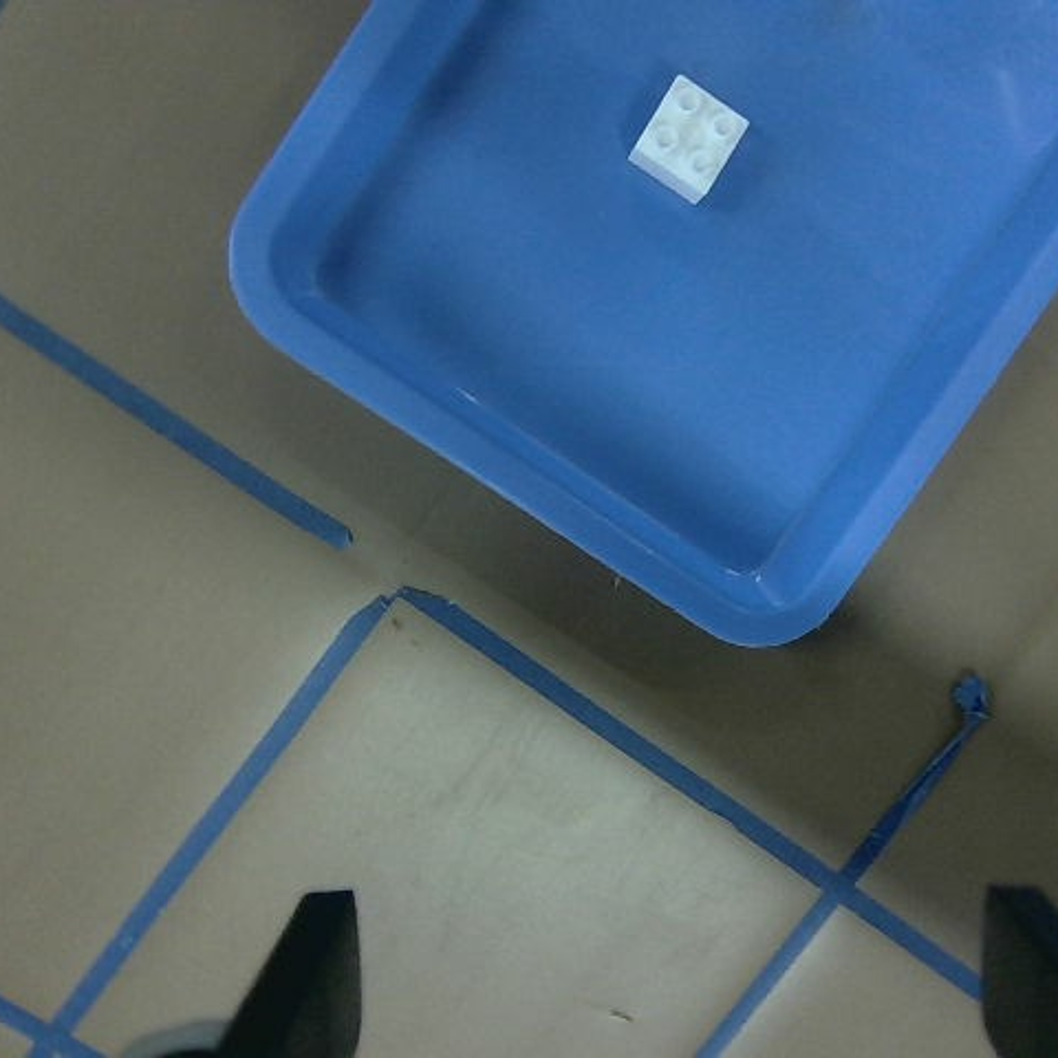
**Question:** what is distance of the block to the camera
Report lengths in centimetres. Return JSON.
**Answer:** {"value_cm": 38.1}

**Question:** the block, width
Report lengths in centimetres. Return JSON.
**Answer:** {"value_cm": 3.2}

